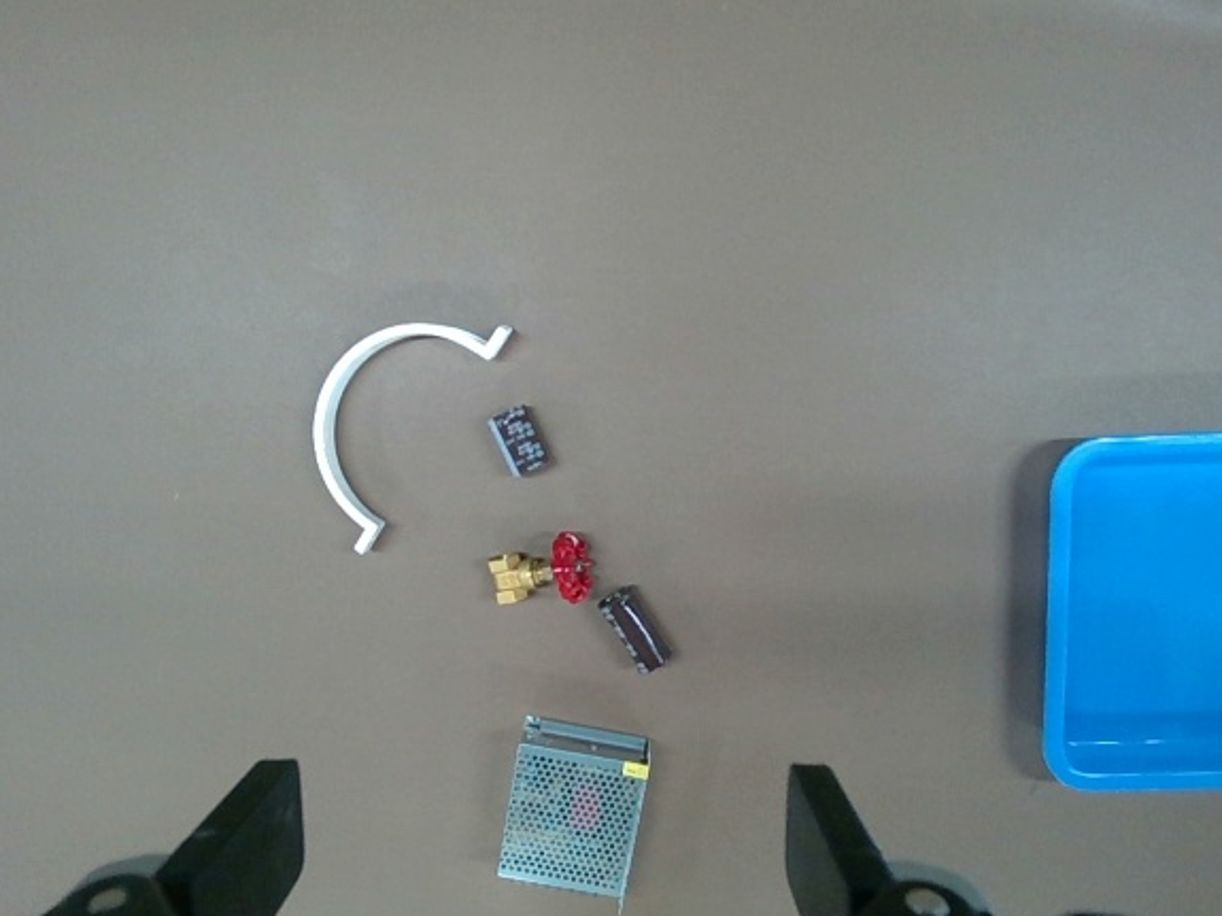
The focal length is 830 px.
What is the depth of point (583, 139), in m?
0.593
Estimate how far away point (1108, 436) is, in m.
0.608
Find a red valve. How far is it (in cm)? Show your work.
Location: (572, 564)
Endpoints: (568, 531), (575, 601)
Size in the image = √((575 − 568)² + (601 − 531)²) = 70 px
Real size ≈ 5.0 cm
Distance from the camera = focal length × real size ÷ size in the image = 830 × 5.0 ÷ 70 = 59.3 cm
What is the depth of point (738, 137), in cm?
59.0
